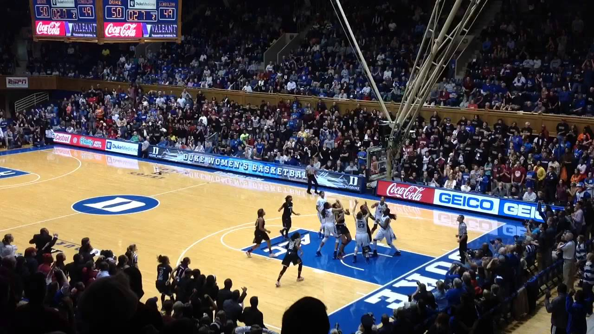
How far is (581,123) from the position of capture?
82.8ft

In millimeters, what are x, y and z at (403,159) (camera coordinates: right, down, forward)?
(4451, -299, 26906)

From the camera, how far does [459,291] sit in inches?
469

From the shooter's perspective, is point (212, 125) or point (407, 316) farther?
point (212, 125)

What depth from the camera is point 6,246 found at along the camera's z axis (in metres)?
14.2

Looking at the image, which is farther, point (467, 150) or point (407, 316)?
point (467, 150)

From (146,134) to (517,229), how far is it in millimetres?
21083

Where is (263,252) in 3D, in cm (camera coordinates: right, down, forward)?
(-99, 252, 1902)

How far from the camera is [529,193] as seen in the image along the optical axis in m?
23.0

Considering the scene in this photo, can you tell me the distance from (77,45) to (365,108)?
25976 millimetres

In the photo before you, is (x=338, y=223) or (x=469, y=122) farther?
(x=469, y=122)

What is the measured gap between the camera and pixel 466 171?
82.0 feet

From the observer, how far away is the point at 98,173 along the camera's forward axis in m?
30.6

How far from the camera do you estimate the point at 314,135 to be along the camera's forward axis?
3053 cm

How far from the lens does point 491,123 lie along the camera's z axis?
27625mm

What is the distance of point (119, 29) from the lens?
24375 mm

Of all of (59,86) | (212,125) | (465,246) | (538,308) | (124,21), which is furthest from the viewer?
(59,86)

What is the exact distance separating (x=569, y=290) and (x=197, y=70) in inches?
1125

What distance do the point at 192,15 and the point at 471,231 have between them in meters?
30.5

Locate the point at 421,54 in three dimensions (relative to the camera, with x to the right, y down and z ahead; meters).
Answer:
(6.15, -5.58, 31.91)

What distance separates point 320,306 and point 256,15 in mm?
41250

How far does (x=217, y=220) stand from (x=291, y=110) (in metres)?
12.0

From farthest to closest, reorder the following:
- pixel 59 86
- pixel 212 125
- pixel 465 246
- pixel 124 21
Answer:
1. pixel 59 86
2. pixel 212 125
3. pixel 124 21
4. pixel 465 246
